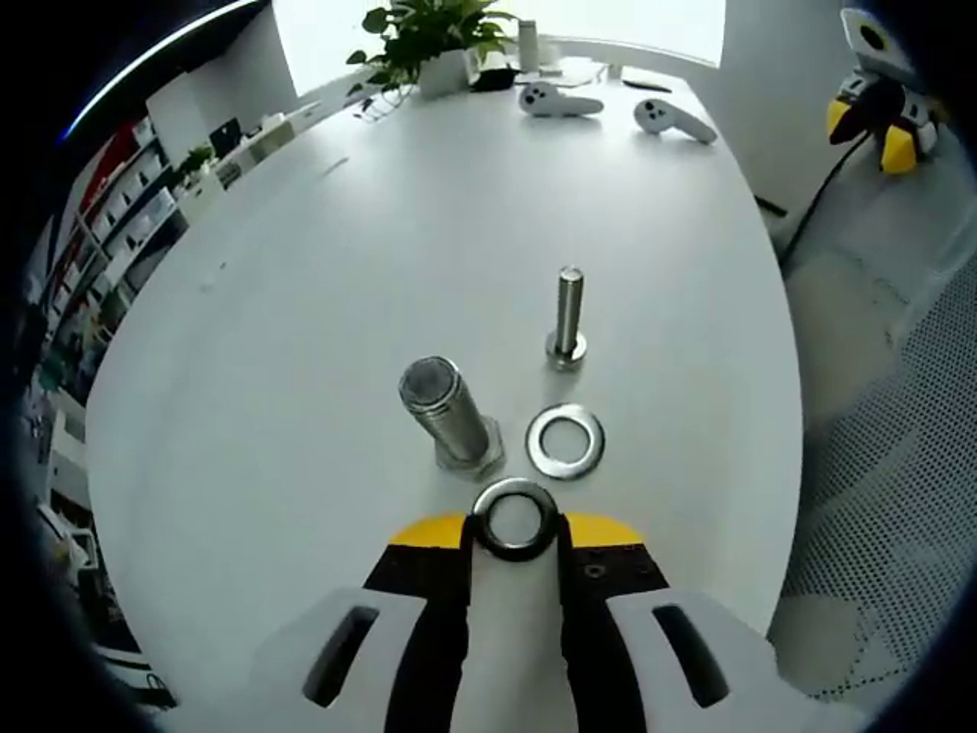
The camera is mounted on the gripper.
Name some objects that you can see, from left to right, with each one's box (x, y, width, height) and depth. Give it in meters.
- thick metal bolt: [398, 356, 106, 122]; 0.089 m
- white VR controller: [519, 81, 86, 37]; 0.364 m
- thick metal bolt: [547, 267, 39, 104]; 0.151 m
- thin metal screw: [556, 267, 29, 89]; 0.114 m
- white VR controller: [634, 98, 83, 46]; 0.324 m

